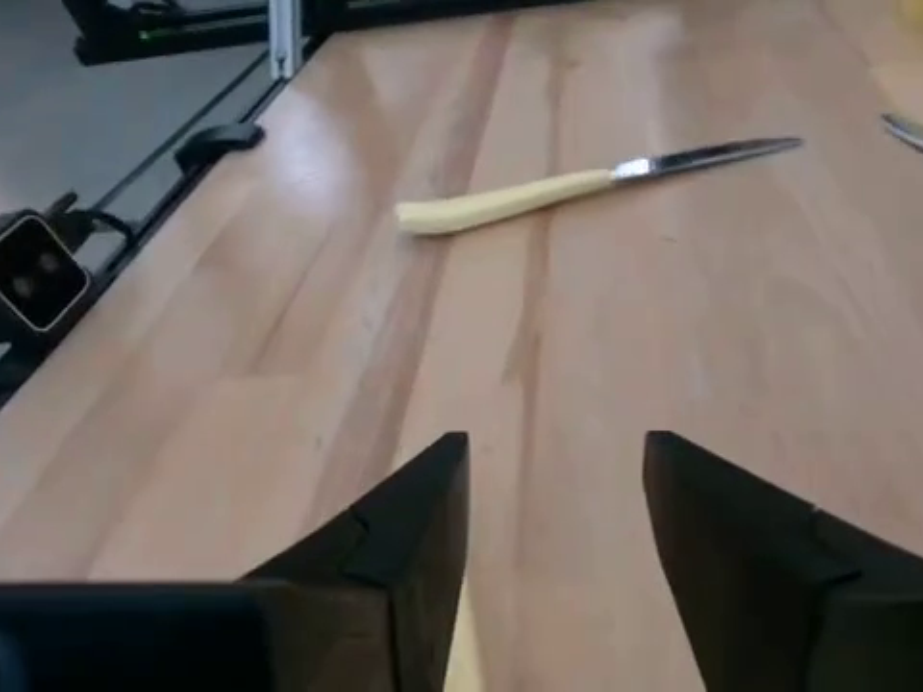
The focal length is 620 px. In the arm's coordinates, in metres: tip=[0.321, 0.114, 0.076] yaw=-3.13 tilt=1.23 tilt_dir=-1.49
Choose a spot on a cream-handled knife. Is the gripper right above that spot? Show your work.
Cream-handled knife: pixel (439, 218)
Going straight down, the gripper lands at: (596, 648)
Offset right in the picture: about -0.051 m
Offset up in the picture: about 0.204 m
Picture right, in the arm's axes = (cos(yaw), sin(yaw)) = (cos(-3.13), sin(-3.13)) = (-1.000, -0.012)
Picture up, in the arm's axes = (-sin(yaw), cos(yaw)) = (0.012, -1.000)
Move = offset right * picture right + offset up * picture up = -0.051 * (-1.000, -0.012) + 0.204 * (0.012, -1.000) = (0.053, -0.203) m
Goal = tip + move = (0.321, 0.114) + (0.053, -0.203) = (0.374, -0.089) m
Distance to move = sqrt(0.053^2 + (-0.203)^2) = 0.210 m
Lined up (within 0.02 m)? 0.210 >= 0.02, so no
